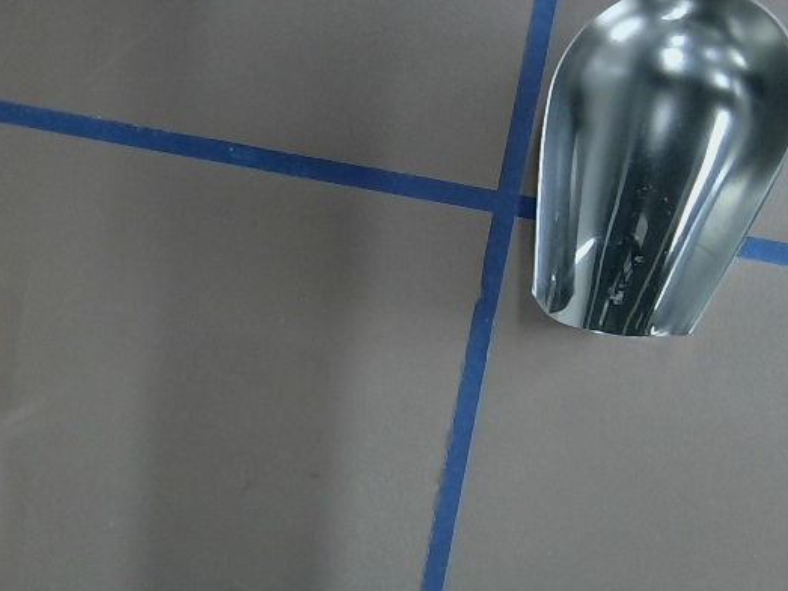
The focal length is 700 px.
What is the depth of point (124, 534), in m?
0.324
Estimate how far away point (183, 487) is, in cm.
32.3
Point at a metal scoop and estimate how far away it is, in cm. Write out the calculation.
Position in the image: (677, 97)
Edges: (563, 57), (787, 145)
Apparent span = sqrt((787 - 563)^2 + (145 - 57)^2) = 241 px
True span: about 9.4 cm
Depth = focal length * true span / apparent span = 700 * 9.4 / 241 = 27.3 cm
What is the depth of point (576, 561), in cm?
31.9
